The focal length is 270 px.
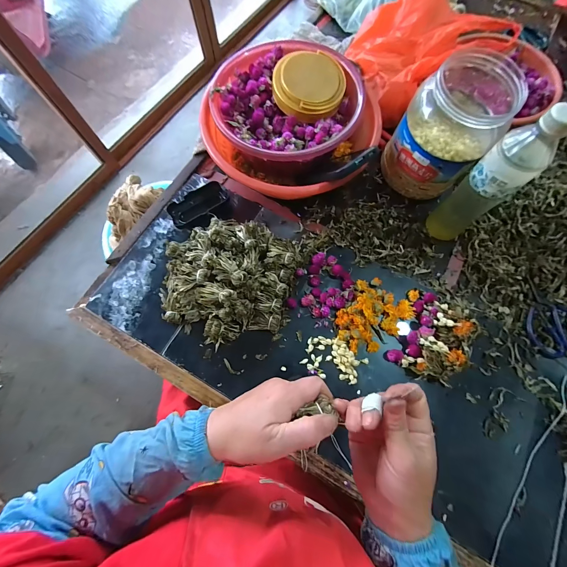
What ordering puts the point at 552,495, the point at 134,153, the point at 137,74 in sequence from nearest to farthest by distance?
the point at 552,495
the point at 134,153
the point at 137,74

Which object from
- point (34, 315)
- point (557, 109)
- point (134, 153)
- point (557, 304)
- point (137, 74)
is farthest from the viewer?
point (137, 74)

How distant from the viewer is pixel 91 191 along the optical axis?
1208mm

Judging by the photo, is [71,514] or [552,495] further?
[552,495]

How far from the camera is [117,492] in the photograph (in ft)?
0.803

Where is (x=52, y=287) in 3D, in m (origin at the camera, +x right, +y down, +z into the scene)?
(-0.967, 0.017, 1.114)

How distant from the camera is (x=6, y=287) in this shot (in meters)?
1.106

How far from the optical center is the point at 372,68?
1.658 ft

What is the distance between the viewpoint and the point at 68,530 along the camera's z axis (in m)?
0.240

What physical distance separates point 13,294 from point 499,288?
63.25 inches

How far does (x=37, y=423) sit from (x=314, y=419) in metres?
1.237

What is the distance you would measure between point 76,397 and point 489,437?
1.259m

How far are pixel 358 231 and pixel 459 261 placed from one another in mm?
190

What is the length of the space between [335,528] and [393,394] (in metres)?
0.143

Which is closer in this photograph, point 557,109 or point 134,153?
point 557,109

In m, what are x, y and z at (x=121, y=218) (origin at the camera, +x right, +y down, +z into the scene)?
(-0.328, -0.131, 0.539)

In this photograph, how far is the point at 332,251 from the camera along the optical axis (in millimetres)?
478

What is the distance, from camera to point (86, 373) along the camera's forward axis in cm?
102.7

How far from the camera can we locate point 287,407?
9.86 inches

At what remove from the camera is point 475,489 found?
371 mm

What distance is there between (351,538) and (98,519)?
0.236 meters

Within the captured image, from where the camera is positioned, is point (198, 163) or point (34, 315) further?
point (34, 315)

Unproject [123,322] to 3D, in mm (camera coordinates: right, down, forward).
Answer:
(-261, 63, 435)
